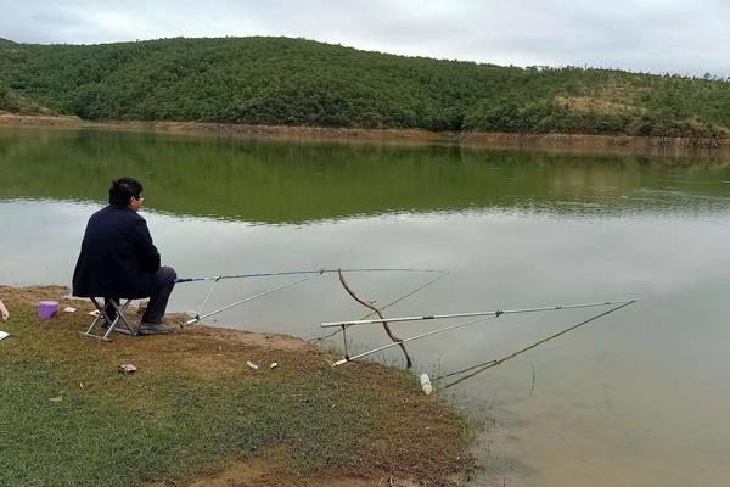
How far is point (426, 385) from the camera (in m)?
5.79
